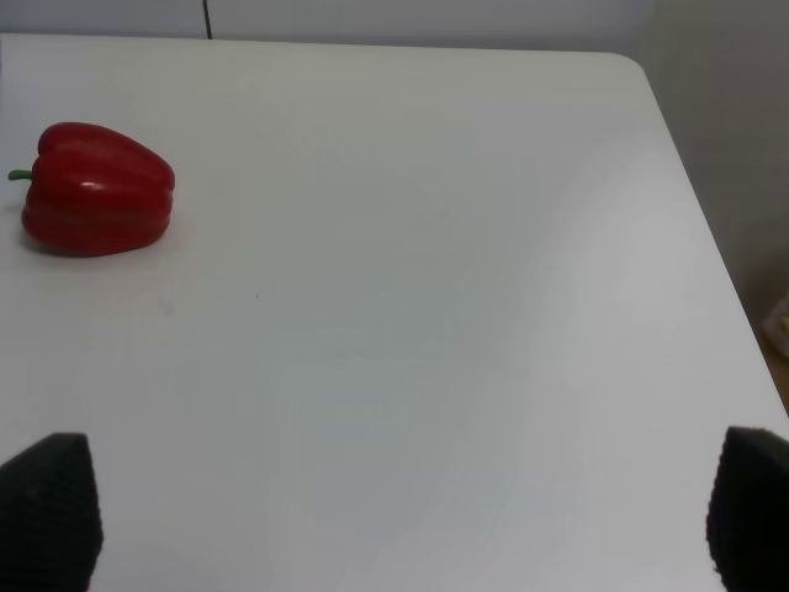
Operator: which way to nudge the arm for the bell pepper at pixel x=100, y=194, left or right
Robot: Left
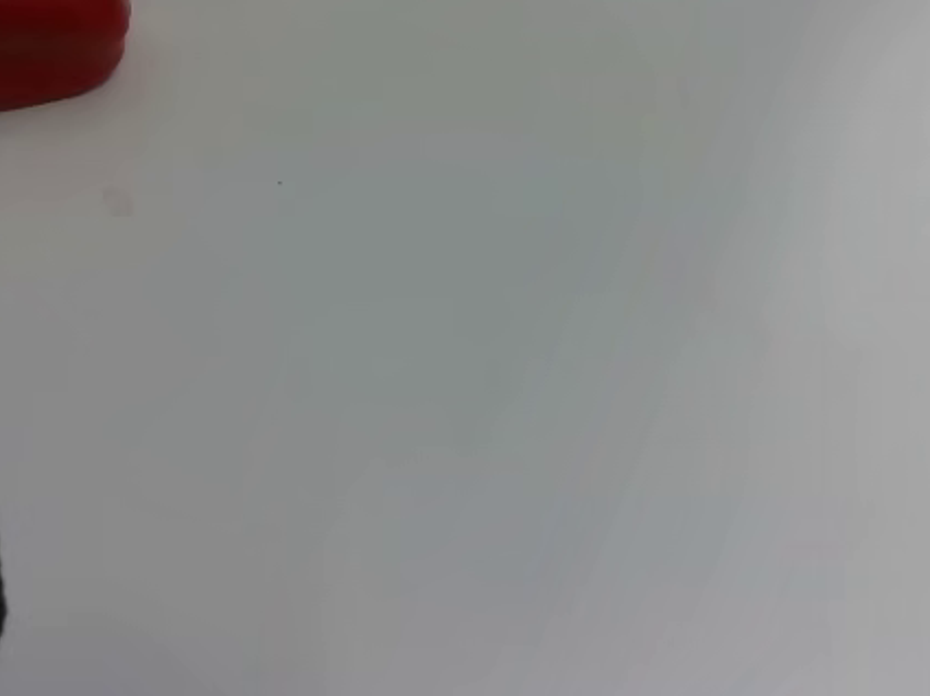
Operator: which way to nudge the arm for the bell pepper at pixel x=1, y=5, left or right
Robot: Left
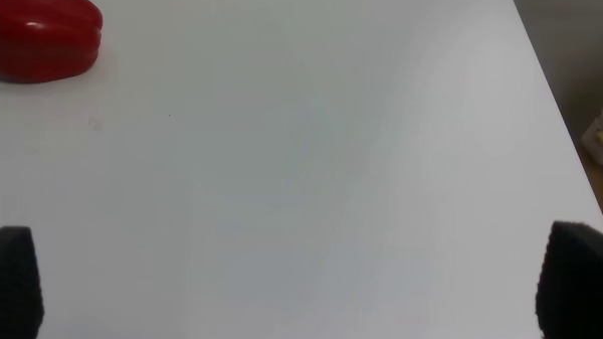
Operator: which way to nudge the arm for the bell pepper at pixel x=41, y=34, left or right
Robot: Left
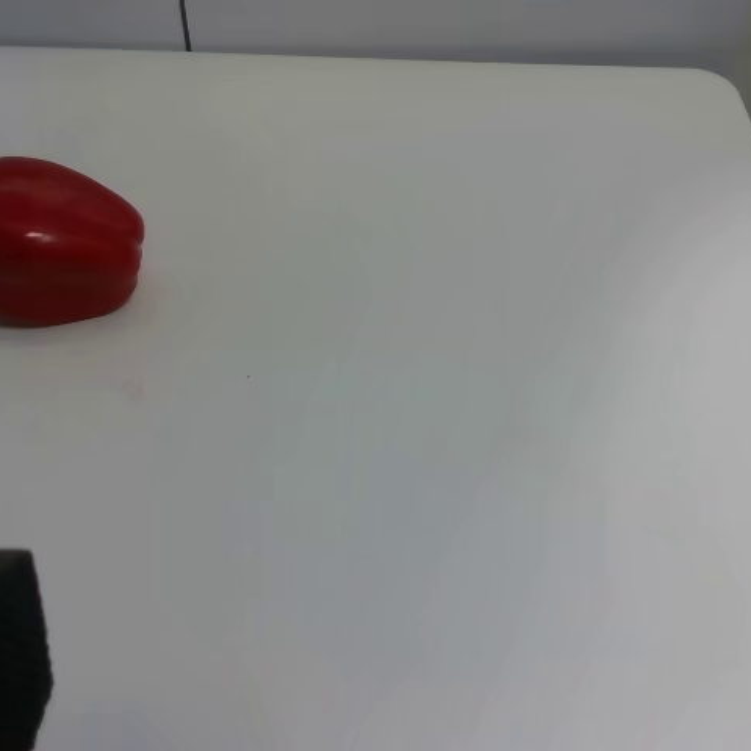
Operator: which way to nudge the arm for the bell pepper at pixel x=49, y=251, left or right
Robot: Left
